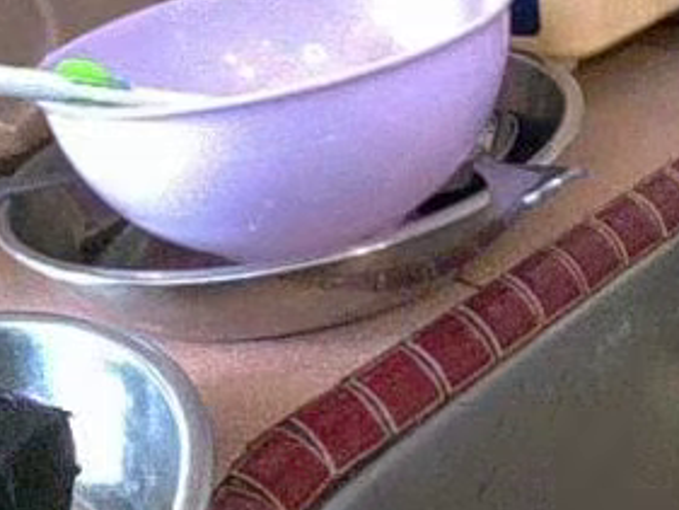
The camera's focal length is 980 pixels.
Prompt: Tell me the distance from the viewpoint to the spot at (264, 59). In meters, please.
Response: about 0.327m

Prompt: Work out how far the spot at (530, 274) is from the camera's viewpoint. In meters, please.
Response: about 0.254m

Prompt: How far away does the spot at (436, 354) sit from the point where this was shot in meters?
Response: about 0.235m

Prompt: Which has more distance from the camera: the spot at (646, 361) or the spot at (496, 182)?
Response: the spot at (646, 361)

